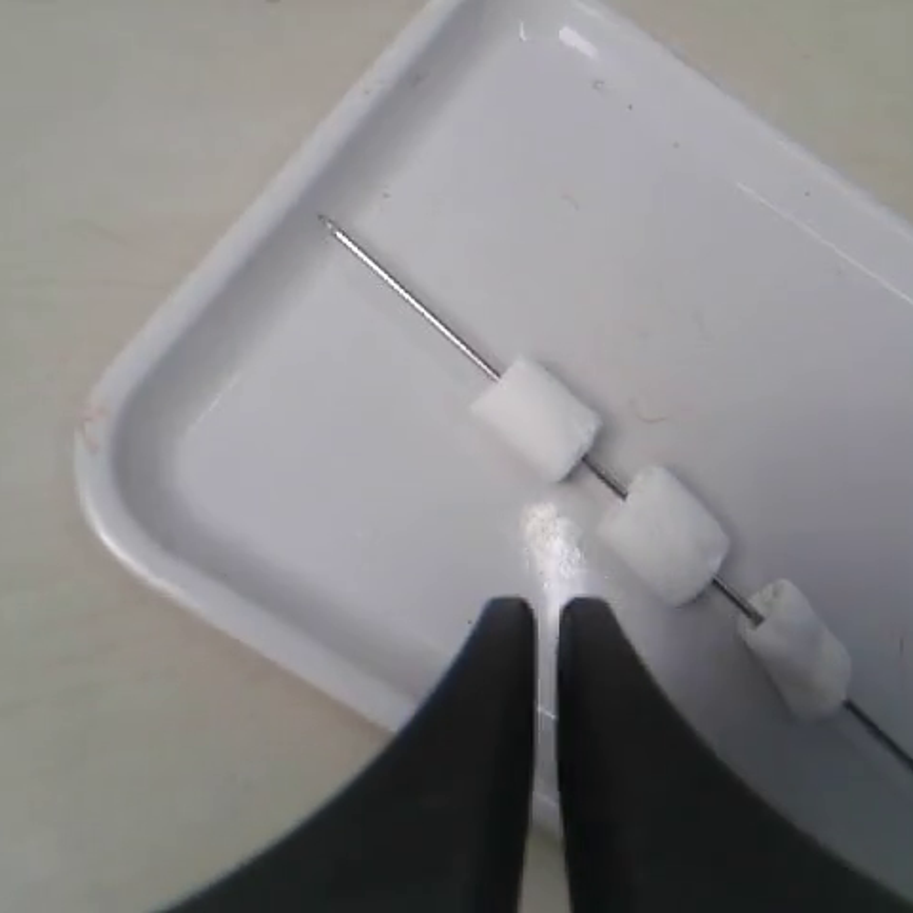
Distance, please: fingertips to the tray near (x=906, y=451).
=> 17.1 centimetres
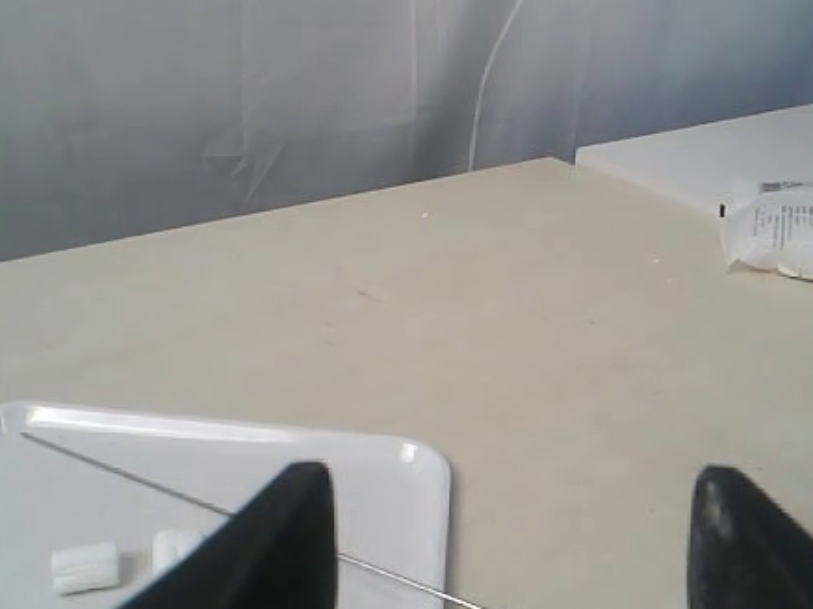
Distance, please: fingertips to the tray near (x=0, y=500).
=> 42.0 centimetres
